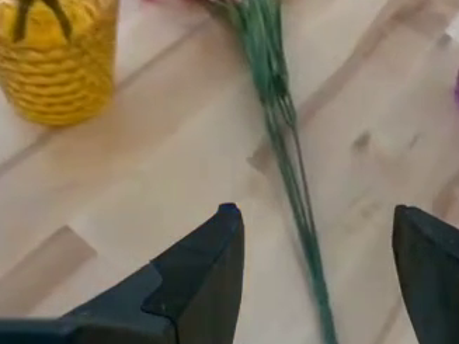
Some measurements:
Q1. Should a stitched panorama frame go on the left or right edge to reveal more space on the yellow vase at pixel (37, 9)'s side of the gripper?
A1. left

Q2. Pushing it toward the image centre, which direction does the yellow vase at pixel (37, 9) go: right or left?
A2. right

